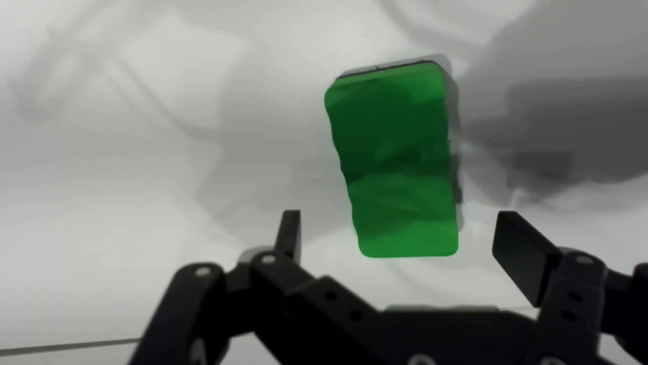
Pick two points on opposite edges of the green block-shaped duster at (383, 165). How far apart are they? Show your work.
Real size ~ 6.0 cm
Endpoints: (342, 173), (459, 152)
Apparent size = sqrt((459 - 342)**2 + (173 - 152)**2) = 119 px
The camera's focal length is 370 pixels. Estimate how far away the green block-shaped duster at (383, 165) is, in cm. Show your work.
Depth = focal length * real size / apparent size = 370 * 6.0 / 119 = 18.7 cm
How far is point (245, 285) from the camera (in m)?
0.112
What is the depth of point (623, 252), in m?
0.193
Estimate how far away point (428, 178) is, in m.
0.180
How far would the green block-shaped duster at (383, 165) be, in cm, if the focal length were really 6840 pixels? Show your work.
Depth = focal length * real size / apparent size = 6840 * 6.0 / 119 = 344.9 cm
